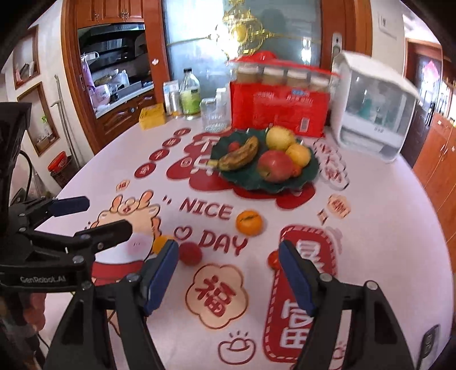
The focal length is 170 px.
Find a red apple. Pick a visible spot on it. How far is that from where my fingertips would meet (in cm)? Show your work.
Where the fingertips would meet: pixel (230, 243), depth ≈ 12.9 cm
Red apple: pixel (276, 167), depth ≈ 28.5 cm
Forward = object depth − fingertip depth = 28.5 − 12.9 = 15.6 cm
Right of the fingertips ≈ 8.0 cm
Down from the fingertips ≈ -8.4 cm
Total distance = √(forward² + right² + down²) = √(15.6² + 8.0² + (-8.4)²) = 19.4 cm
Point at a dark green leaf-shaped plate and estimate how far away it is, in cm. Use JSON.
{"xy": [246, 178], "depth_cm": 33.7}
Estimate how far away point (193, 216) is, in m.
0.29
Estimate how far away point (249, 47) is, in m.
0.45
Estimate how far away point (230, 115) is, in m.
0.50
